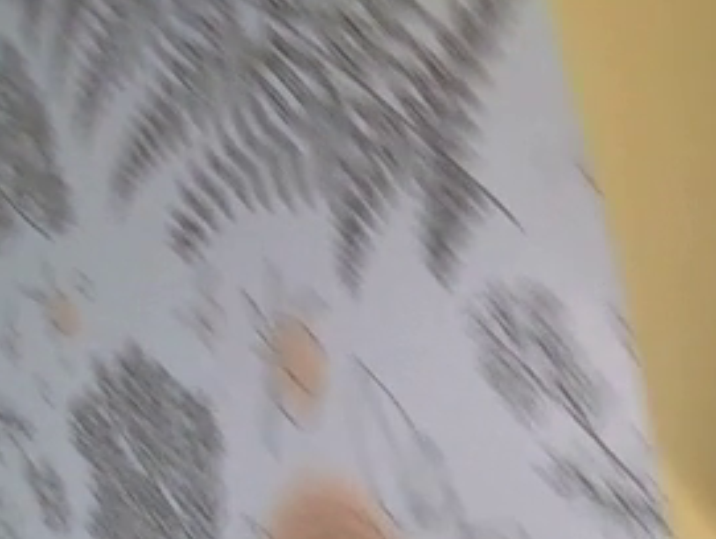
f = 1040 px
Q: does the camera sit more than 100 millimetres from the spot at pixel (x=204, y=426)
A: Yes
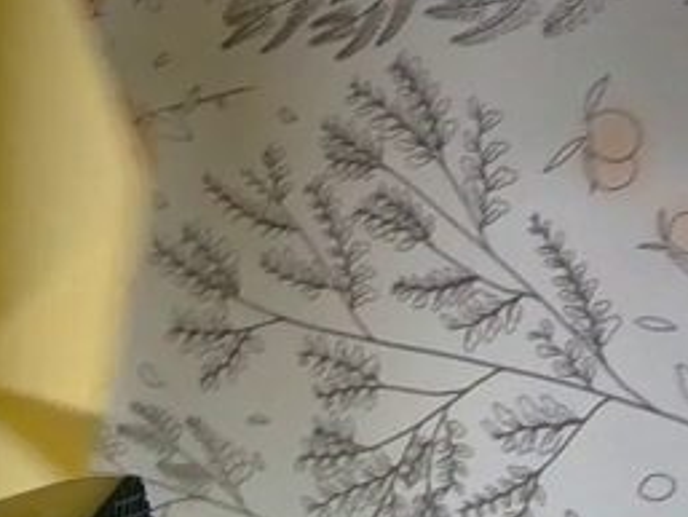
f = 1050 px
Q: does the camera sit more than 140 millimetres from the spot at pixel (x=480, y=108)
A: Yes
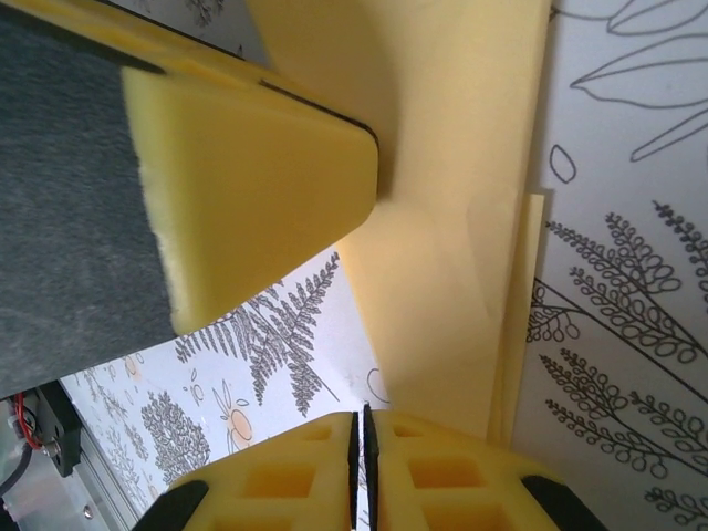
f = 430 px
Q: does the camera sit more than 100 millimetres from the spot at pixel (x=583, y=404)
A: No
